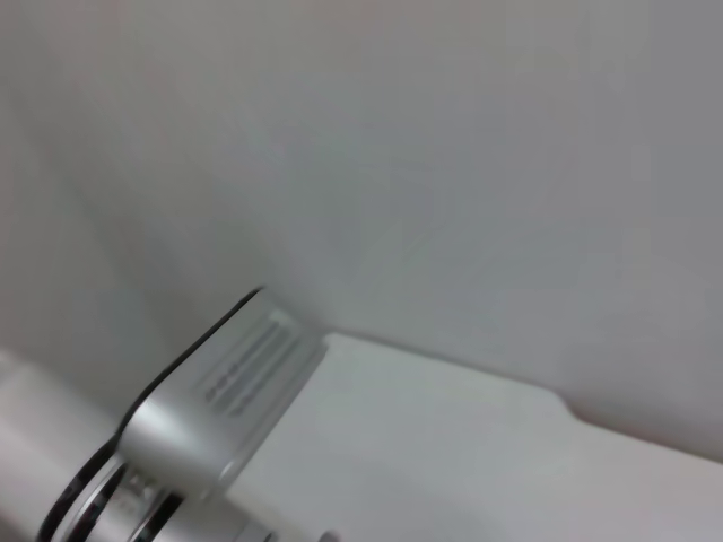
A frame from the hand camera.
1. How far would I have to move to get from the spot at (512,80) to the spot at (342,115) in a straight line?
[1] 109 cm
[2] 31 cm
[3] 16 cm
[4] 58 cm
3
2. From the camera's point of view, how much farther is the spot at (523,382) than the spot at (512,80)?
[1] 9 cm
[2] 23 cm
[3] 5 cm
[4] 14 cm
2
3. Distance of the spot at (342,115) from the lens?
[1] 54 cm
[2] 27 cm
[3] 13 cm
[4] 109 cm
1
